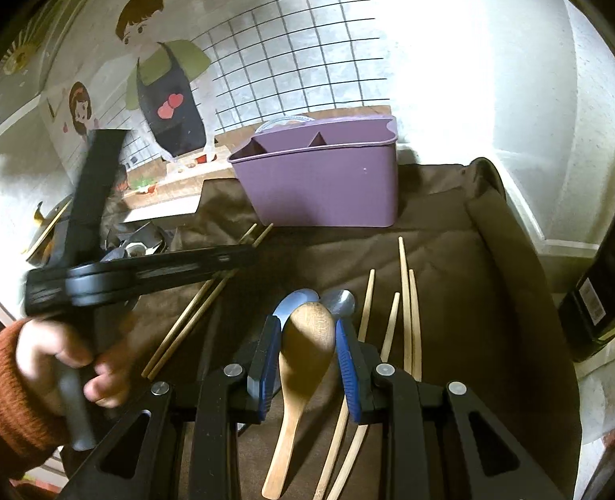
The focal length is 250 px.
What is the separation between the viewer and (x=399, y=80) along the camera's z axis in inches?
9.92

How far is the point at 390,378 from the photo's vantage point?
70mm

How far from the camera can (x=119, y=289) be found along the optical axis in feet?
0.30

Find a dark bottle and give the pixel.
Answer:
(604, 292)

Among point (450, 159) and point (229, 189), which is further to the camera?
point (229, 189)

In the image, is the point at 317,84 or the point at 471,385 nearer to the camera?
the point at 471,385

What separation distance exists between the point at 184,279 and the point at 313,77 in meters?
0.32

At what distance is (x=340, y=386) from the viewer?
15.9cm

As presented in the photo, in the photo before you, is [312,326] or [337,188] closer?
[312,326]

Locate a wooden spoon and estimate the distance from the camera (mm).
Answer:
(305,348), 118 mm

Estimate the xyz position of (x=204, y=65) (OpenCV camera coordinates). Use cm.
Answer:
(-17.1, -31.0, 29.4)

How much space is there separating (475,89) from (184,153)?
0.53m

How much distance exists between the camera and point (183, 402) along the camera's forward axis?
6.0 cm

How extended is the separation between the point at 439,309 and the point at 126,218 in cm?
79.5

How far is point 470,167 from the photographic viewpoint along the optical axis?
22.5cm

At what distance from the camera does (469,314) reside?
0.544 feet

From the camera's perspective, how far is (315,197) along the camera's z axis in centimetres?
26.4

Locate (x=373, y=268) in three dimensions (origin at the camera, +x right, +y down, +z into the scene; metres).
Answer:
(0.063, 0.017, 0.228)

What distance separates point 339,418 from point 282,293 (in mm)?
130
